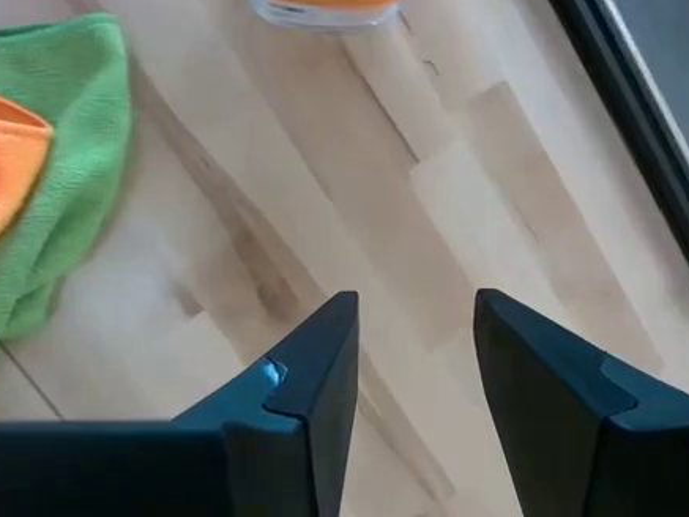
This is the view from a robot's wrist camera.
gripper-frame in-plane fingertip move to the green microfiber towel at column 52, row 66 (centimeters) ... 16.7 left and 4.3 up
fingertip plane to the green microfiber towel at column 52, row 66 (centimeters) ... 15.9
